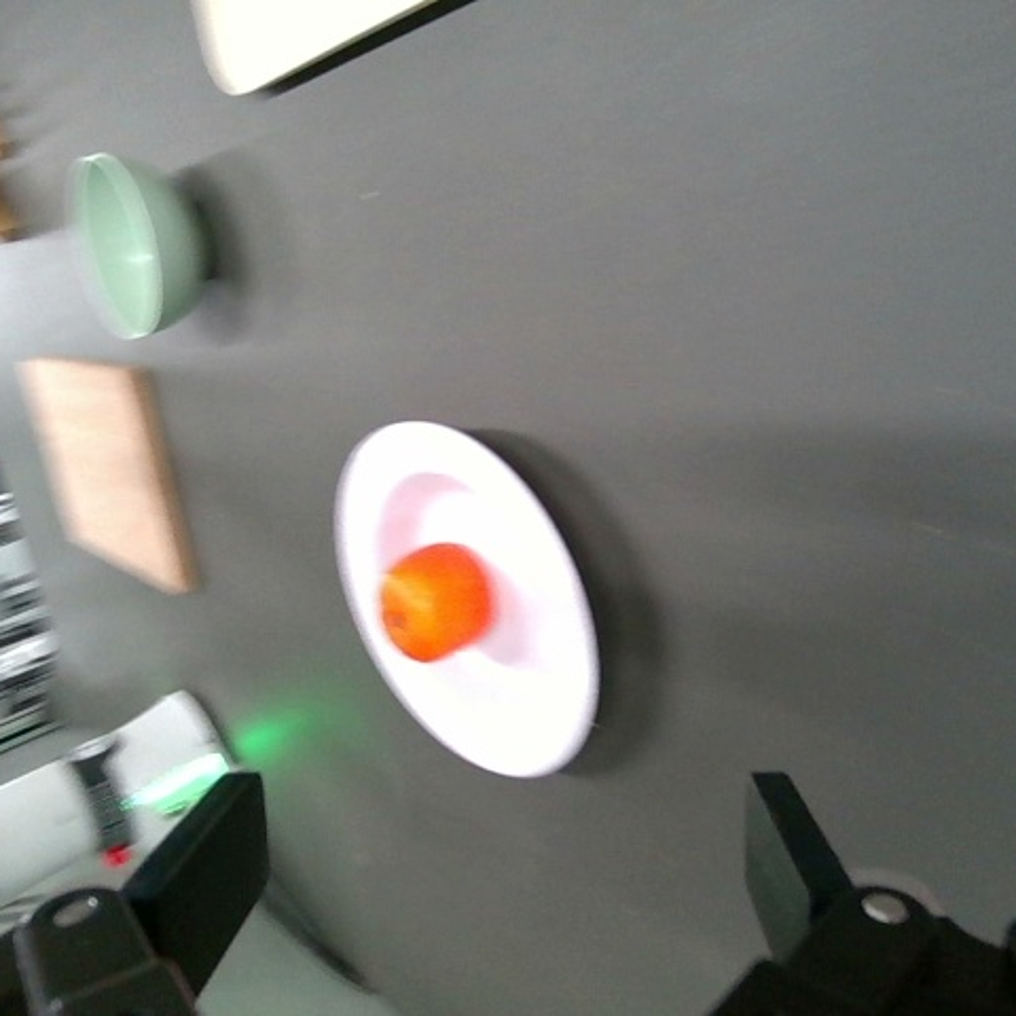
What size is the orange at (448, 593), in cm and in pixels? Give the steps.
Actual size: about 6.5 cm
Edges: (385, 625), (485, 575)
Size in pixels = sqrt((485 - 385)^2 + (625 - 575)^2) = 112 px
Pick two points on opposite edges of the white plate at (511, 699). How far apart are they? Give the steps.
Actual size: about 21.5 cm
Edges: (383, 431), (553, 772)
Size in pixels = sqrt((553 - 383)^2 + (772 - 431)^2) = 381 px
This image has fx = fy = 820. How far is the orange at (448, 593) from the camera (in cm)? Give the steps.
Distance = focal length * actual size / size in pixels = 820 * 6.5 / 112 = 47.6 cm
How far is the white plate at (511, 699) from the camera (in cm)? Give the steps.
Distance = focal length * actual size / size in pixels = 820 * 21.5 / 381 = 46.3 cm
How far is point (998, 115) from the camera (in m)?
0.255
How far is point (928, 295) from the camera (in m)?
0.284
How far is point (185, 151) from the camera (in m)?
0.604
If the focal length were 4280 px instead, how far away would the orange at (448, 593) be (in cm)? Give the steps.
Distance = focal length * actual size / size in pixels = 4280 * 6.5 / 112 = 248.4 cm
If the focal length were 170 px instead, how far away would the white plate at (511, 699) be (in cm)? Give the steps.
Distance = focal length * actual size / size in pixels = 170 * 21.5 / 381 = 9.6 cm
